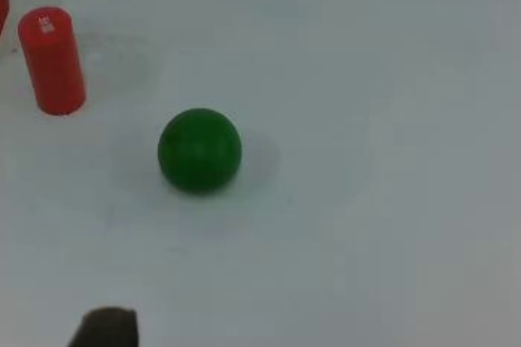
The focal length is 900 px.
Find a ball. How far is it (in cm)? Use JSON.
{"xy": [200, 143], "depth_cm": 44.4}
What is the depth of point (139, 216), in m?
0.456
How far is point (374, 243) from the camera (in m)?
0.439
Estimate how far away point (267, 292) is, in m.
0.425
